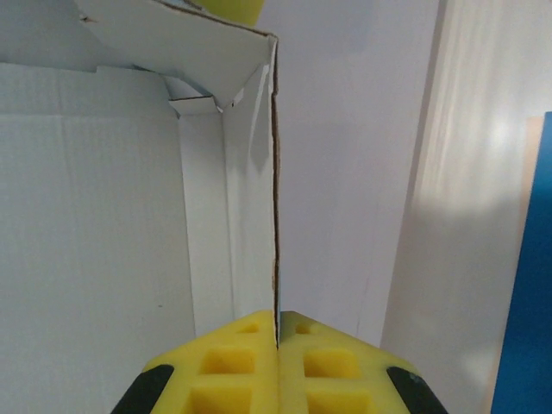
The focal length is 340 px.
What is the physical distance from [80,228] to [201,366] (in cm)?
14.3

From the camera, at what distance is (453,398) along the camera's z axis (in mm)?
398

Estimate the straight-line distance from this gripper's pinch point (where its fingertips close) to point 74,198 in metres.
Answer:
0.135

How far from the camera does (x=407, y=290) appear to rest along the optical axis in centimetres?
45.2

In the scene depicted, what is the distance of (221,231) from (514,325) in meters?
0.349

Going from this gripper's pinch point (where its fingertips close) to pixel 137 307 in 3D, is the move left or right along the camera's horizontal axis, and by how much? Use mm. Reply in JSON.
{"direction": "left", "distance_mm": 82}

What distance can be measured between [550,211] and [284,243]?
0.967 ft

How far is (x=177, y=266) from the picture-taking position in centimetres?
21.5

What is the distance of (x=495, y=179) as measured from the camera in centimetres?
39.7

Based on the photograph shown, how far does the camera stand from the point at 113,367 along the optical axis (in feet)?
0.643

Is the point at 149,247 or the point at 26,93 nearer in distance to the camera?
the point at 26,93

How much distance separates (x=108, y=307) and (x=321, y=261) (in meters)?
0.200

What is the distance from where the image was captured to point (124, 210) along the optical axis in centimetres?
18.8

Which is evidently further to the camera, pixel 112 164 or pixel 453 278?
pixel 453 278

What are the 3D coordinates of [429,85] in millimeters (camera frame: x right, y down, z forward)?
(210, -165, 457)

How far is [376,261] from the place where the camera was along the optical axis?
16.10 inches

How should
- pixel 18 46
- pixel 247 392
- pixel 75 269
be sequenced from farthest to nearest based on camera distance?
pixel 75 269, pixel 18 46, pixel 247 392

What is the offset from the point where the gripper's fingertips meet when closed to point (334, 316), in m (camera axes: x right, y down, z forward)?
(0.062, 0.083, 0.267)

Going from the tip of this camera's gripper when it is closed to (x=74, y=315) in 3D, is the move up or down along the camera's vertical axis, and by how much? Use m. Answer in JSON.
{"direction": "down", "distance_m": 0.024}

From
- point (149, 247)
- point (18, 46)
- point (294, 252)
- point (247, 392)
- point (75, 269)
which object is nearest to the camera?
point (247, 392)

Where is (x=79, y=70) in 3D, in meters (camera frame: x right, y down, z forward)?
(-0.098, -0.069, 0.169)

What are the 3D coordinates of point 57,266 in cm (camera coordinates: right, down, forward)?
(-11.1, 3.1, 17.1)

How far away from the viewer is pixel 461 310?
0.404 meters

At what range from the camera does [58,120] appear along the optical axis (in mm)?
163

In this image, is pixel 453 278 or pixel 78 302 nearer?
pixel 78 302

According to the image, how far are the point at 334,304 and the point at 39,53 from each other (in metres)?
0.317

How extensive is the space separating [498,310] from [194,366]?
0.422 metres
